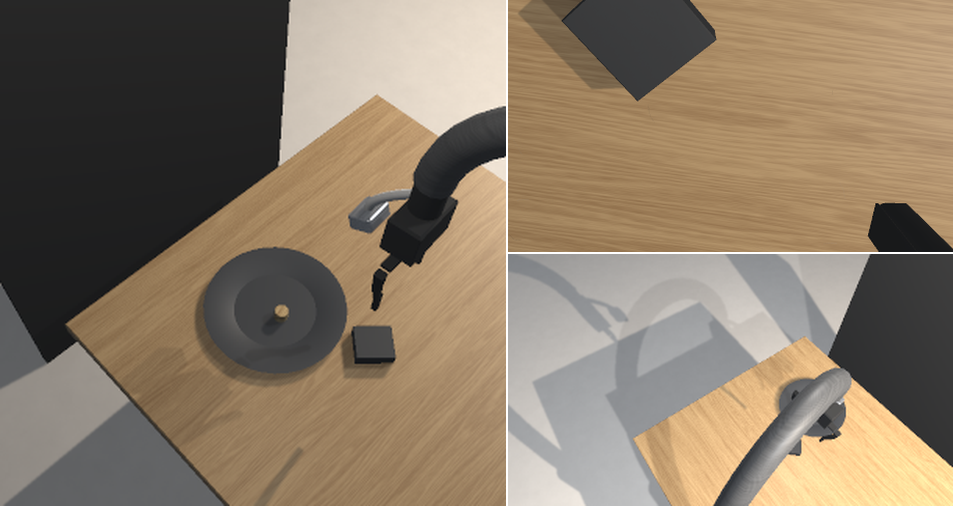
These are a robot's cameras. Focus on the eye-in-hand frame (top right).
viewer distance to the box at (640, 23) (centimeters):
24.3
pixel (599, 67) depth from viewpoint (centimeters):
27.5
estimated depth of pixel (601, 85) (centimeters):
28.1
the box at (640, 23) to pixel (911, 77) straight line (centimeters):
16.7
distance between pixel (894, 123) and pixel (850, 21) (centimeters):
7.6
